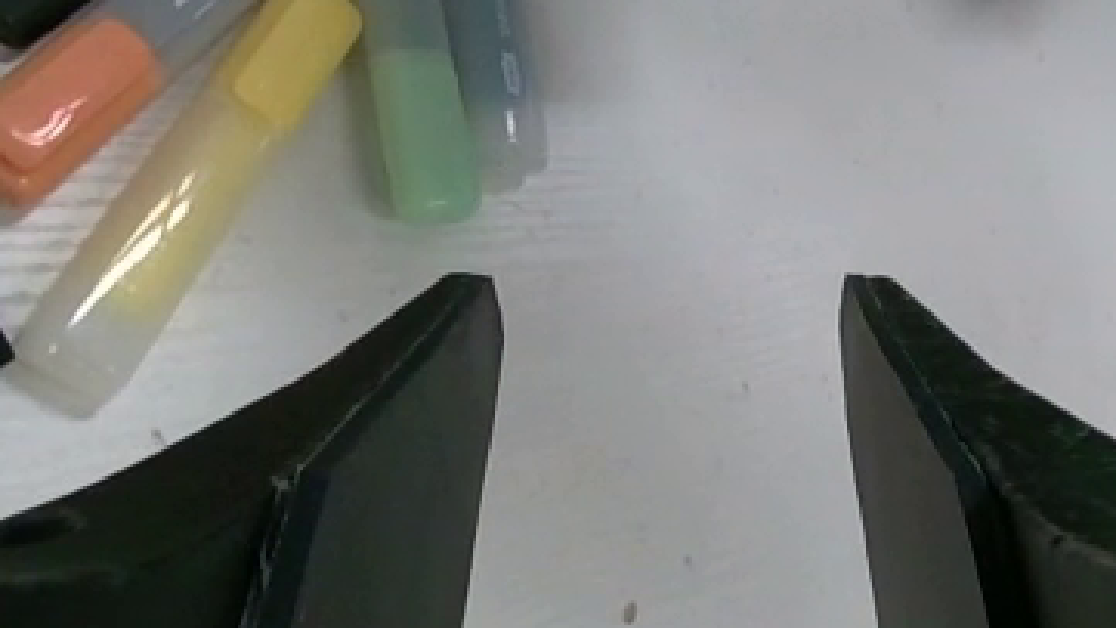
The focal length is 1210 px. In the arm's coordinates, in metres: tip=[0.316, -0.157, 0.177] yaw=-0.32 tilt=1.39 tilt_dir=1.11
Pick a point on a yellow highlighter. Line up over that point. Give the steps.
Yellow highlighter: at (91, 335)
Spot straight below the gripper: (228, 501)
Error right in the image ~ -0.036 m
Error up in the image ~ 0.029 m
Image right, in the arm's axes = (cos(yaw), sin(yaw)) = (cos(-0.32), sin(-0.32)) = (0.949, -0.315)
Image up, in the arm's axes = (-sin(yaw), cos(yaw)) = (0.315, 0.949)
Move = error right * image right + error up * image up = -0.036 * (0.949, -0.315) + 0.029 * (0.315, 0.949) = (-0.025, 0.039) m
New position = tip + move = (0.316, -0.157) + (-0.025, 0.039) = (0.291, -0.118) m
Distance to move = sqrt((-0.025)**2 + 0.039**2) = 0.046 m
Lined up already (within 0.02 m)? 0.046 >= 0.02, so no
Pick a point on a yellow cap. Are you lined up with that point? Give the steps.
Yellow cap: at (304, 32)
Spot straight below the gripper: (228, 501)
Error right in the image ~ -0.005 m (measured in the arm's xy plane; from this camera angle, the point appears right of the landing spot)
Error up in the image ~ 0.112 m
Image right, in the arm's axes = (cos(yaw), sin(yaw)) = (cos(-0.32), sin(-0.32)) = (0.949, -0.315)
Image up, in the arm's axes = (-sin(yaw), cos(yaw)) = (0.315, 0.949)
Move = error right * image right + error up * image up = -0.005 * (0.949, -0.315) + 0.112 * (0.315, 0.949) = (0.031, 0.108) m
New position = tip + move = (0.316, -0.157) + (0.031, 0.108) = (0.347, -0.049) m
Distance to move = sqrt(0.031**2 + 0.108**2) = 0.112 m
Lined up (within 0.02 m)? 0.112 >= 0.02, so no
